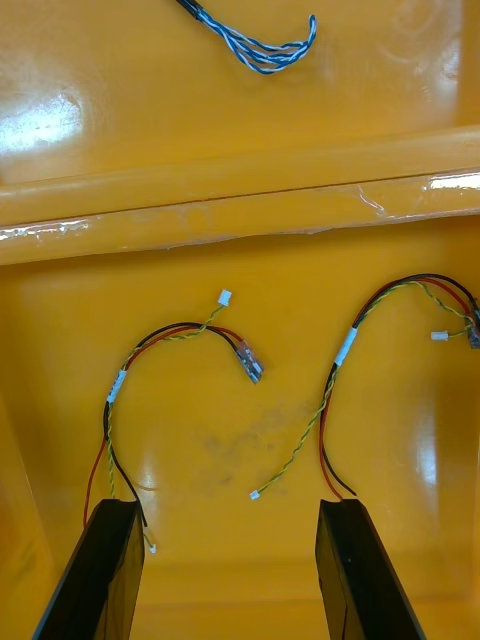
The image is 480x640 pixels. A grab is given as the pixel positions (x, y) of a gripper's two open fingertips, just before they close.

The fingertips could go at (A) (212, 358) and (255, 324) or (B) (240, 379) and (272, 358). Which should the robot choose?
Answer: B

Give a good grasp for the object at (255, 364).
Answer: [[232, 381], [276, 349]]

